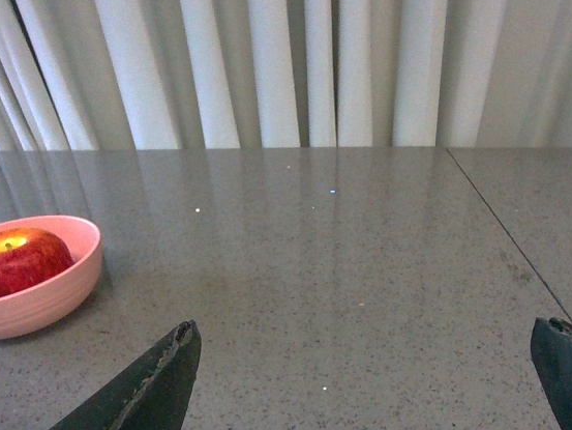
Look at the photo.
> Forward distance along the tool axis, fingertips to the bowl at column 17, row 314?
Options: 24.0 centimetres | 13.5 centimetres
13.5 centimetres
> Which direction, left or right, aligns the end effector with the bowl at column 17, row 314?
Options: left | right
left
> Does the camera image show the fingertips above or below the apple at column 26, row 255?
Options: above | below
below
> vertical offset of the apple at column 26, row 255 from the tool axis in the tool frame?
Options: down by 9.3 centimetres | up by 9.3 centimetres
down by 9.3 centimetres
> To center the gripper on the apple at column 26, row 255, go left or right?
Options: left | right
left
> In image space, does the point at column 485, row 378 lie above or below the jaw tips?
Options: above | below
below
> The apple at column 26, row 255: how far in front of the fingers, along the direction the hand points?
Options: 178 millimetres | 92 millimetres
178 millimetres
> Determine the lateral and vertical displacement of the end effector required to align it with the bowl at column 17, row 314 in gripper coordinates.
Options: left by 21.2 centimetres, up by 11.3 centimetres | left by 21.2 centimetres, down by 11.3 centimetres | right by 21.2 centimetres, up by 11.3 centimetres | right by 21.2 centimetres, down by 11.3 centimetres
left by 21.2 centimetres, down by 11.3 centimetres
